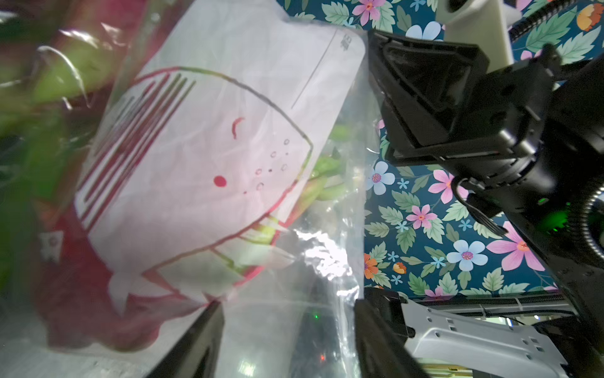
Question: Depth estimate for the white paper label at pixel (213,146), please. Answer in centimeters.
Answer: Approximately 9.7 centimetres.

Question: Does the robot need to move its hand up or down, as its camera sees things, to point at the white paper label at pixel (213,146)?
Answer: Up.

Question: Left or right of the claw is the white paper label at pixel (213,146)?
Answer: Left.

